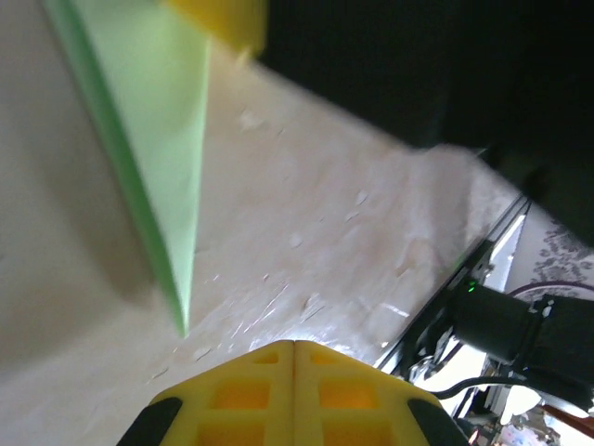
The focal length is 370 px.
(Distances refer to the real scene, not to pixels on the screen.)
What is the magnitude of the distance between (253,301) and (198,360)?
0.095 ft

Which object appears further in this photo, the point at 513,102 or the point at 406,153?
the point at 406,153

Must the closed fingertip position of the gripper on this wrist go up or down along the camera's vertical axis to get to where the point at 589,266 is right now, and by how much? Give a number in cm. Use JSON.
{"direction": "down", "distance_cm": 2.7}

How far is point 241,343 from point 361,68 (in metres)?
0.12

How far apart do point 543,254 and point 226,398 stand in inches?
26.39

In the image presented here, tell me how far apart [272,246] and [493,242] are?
0.37 m

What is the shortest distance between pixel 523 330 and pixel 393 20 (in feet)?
1.11

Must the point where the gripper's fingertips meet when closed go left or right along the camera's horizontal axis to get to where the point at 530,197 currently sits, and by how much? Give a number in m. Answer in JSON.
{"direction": "right", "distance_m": 0.040}

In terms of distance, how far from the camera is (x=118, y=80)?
0.08 m

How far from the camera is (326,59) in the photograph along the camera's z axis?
0.06 m

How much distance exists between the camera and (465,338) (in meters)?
0.35

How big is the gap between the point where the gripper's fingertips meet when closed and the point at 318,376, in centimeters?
2.3

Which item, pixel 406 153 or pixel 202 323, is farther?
pixel 406 153

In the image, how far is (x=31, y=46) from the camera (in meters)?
0.07

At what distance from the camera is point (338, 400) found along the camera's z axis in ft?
0.24

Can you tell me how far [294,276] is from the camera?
6.17 inches

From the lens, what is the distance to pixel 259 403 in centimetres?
7.2

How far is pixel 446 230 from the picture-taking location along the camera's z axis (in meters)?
0.30

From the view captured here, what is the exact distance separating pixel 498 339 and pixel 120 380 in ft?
1.07

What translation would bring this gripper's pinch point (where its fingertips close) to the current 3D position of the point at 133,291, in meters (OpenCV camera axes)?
(-0.045, -0.016, 0.007)

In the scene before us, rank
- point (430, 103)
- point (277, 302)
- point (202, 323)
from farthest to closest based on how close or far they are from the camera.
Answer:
point (277, 302), point (202, 323), point (430, 103)

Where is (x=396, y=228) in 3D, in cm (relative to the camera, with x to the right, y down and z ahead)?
(6.4, 0.1, 22.1)

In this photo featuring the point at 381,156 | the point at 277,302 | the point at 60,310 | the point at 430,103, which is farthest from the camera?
the point at 381,156

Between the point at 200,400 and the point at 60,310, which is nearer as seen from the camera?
the point at 200,400

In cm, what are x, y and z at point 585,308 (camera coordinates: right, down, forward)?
(24.0, 6.7, 29.4)

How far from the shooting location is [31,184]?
75mm

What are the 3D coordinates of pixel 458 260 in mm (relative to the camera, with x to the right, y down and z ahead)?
(166, 34, 360)
